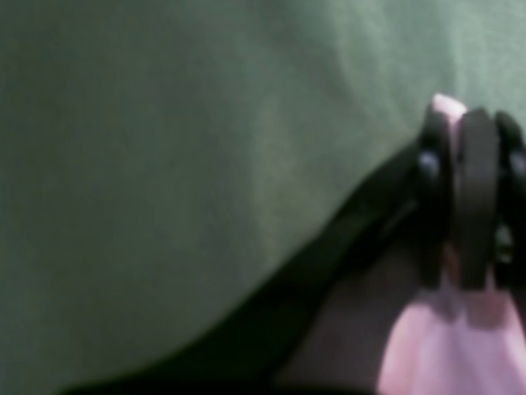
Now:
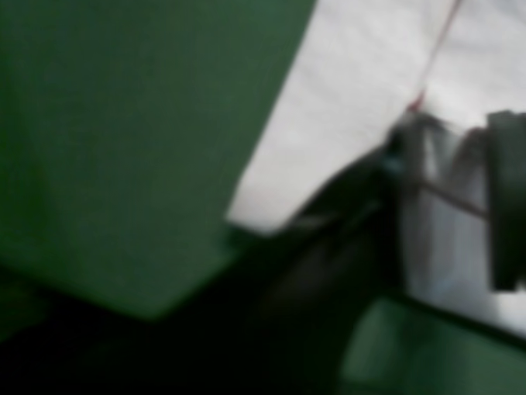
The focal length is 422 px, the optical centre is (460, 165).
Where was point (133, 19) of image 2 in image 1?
out of view
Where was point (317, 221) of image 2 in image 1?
on the gripper
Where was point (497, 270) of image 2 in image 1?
on the gripper
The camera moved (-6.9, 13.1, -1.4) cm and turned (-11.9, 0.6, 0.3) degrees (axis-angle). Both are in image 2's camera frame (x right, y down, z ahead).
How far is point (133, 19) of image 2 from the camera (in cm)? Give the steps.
In image 1: out of view, so can't triangulate
Depth ≈ 11.6 cm
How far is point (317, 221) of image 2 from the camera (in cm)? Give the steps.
In image 1: it moves with the camera, so can't triangulate
Depth ≈ 7.6 cm
